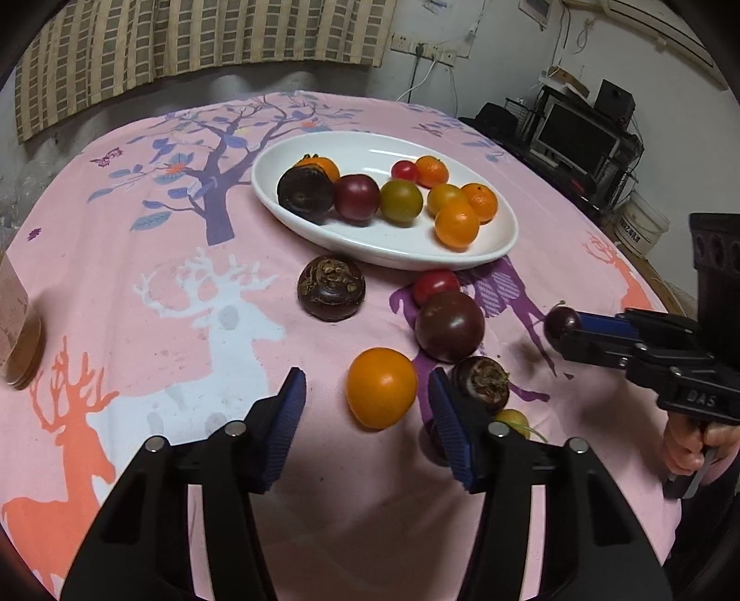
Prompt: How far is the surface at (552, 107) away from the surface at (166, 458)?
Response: ~1.805 m.

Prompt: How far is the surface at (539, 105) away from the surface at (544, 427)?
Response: ~1.704 m.

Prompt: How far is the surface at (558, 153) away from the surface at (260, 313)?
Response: ~1.638 m.

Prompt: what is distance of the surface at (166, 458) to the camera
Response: ~0.056 m.

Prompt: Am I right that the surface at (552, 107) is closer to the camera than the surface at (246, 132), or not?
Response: No.

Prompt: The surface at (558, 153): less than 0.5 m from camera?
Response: No.

